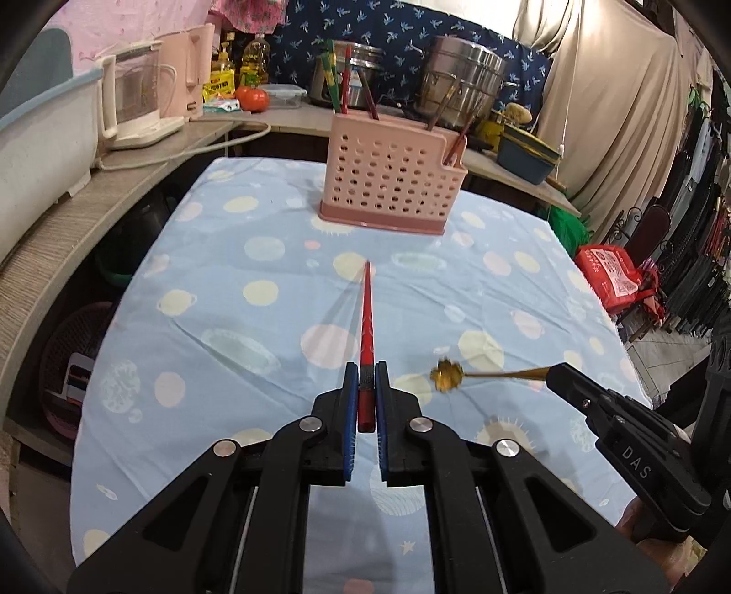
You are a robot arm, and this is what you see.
Point (559, 103) vs point (182, 112): how much deeper into the scene is the first (millimeters)? Just the number.
Answer: 322
Which lies at the greater depth: point (449, 110) or point (386, 399)?
Answer: point (449, 110)
At what distance from the camera does point (172, 433) appear (millimeters)? Just the number.
Answer: 152
How far back from point (313, 515) is point (201, 251) along the optical axis (millimeters)? Just the number.
Answer: 140
For the log: distance between point (313, 515) and point (386, 399) (millimeters)? Just the number.
Answer: 128
